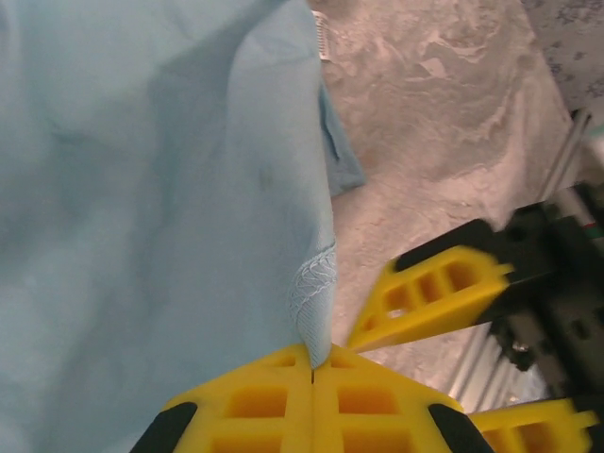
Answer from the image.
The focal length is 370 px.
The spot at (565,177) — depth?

19.0 in

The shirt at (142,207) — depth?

7.7 in

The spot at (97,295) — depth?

7.1 in

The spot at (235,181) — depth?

8.2 in

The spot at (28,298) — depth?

6.5 in

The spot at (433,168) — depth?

12.9 in

